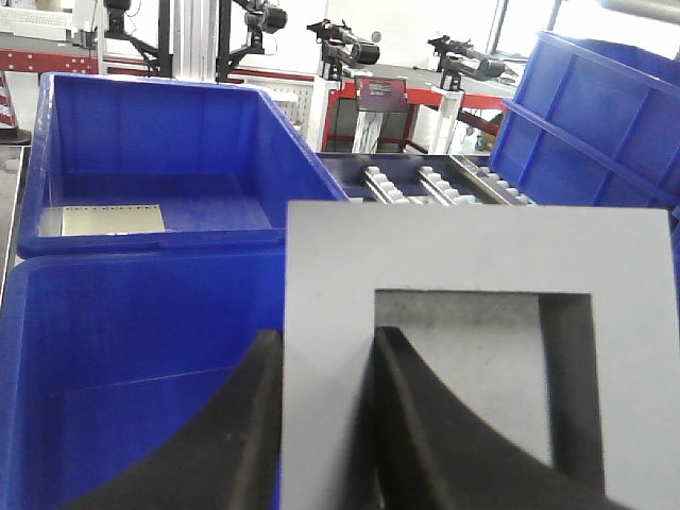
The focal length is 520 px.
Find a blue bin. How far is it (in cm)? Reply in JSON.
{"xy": [208, 153], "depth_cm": 96.2}
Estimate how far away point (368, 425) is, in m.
0.109
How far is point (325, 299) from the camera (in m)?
0.108
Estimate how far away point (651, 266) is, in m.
0.119
